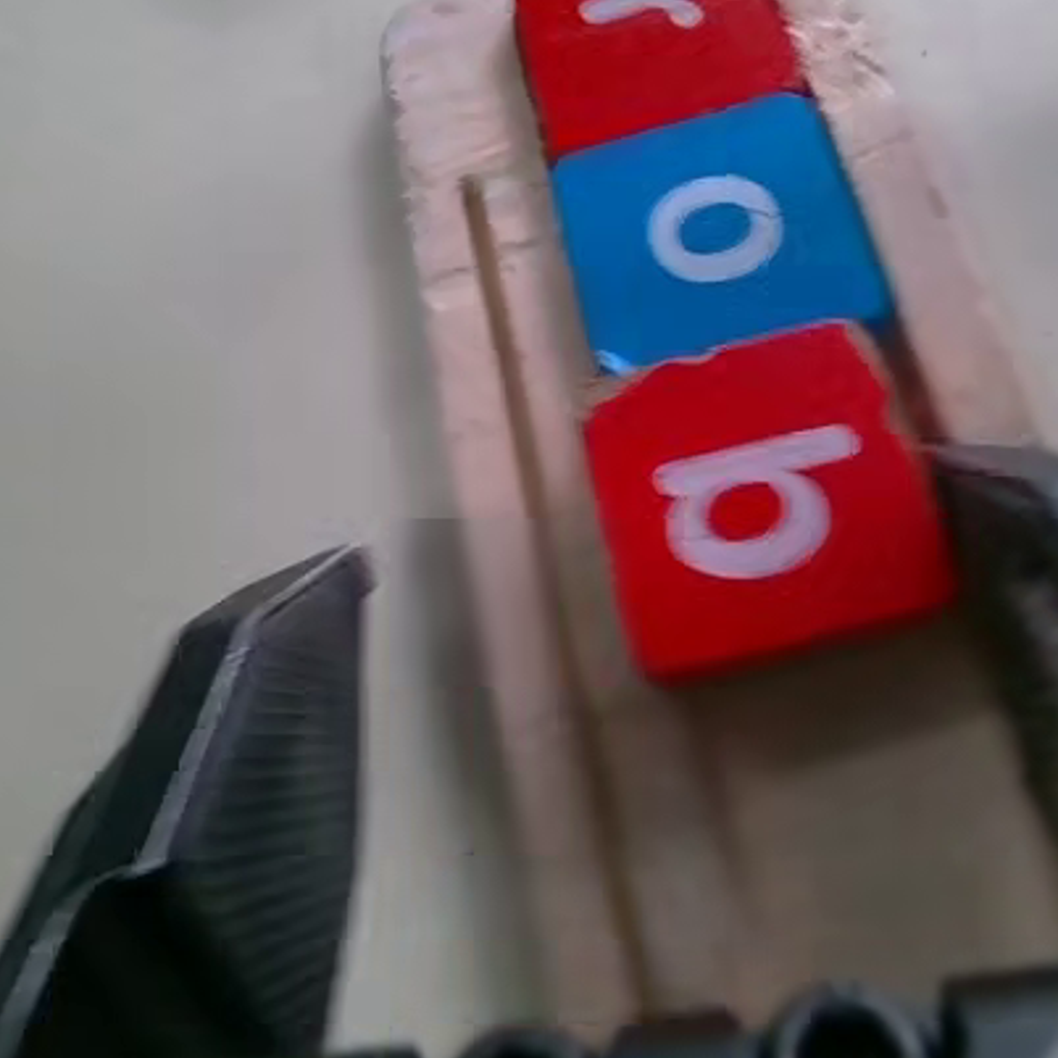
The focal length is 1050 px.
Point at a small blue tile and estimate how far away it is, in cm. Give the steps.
Position in the image: (711, 227)
Edge pixels: (575, 270), (857, 204)
Size in the image = √((857 − 575)² + (270 − 204)²) = 290 px
Physical size ≈ 3.1 cm
Distance from the camera = focal length × physical size / size in the image = 1050 × 3.1 / 290 = 11.2 cm
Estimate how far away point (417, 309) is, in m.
0.128
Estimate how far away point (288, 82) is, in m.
0.143
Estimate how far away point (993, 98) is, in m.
0.126
